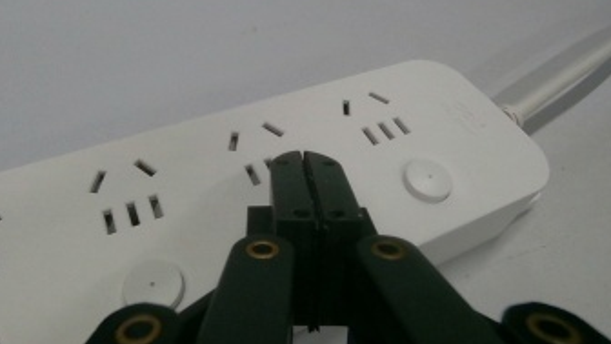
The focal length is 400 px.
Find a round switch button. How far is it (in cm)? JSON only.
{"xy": [426, 177], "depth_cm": 12.0}
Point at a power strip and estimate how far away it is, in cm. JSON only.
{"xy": [17, 250], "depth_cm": 10.0}
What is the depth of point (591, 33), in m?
0.232
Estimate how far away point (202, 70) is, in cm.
19.5
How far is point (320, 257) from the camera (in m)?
0.079
